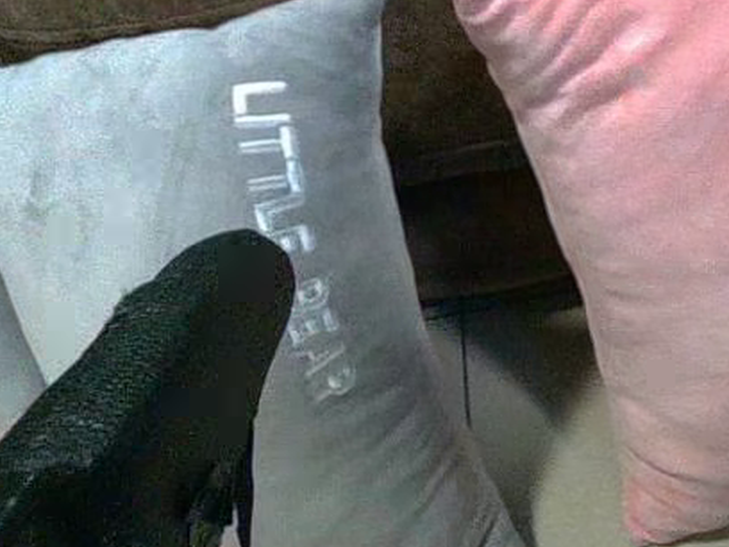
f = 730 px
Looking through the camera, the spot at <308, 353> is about 366 mm away.
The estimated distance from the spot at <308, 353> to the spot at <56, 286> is 130 mm.
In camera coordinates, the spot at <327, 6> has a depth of 324 mm.
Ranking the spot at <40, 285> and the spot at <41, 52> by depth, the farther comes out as the spot at <41, 52>.
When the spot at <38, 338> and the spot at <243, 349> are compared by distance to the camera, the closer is the spot at <243, 349>.
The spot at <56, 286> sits 384 mm from the camera.
